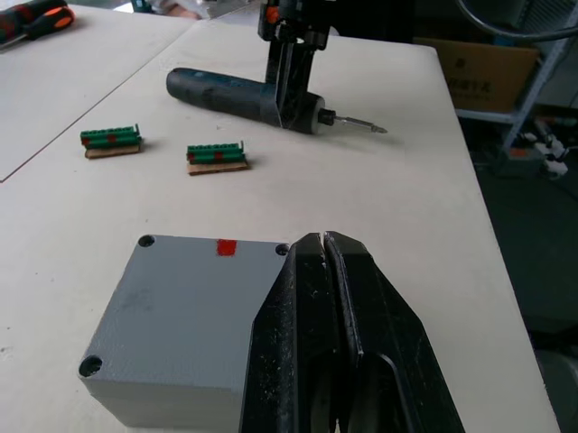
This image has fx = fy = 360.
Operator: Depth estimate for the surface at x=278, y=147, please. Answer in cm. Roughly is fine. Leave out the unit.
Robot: 33
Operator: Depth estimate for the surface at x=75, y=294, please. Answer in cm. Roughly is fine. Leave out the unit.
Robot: 22
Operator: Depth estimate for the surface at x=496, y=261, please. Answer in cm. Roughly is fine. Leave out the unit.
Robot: 25
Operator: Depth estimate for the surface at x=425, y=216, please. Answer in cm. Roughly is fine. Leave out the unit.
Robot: 28
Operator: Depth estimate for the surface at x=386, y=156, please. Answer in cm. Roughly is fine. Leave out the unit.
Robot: 33
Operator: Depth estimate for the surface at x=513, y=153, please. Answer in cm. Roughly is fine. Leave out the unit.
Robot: 136
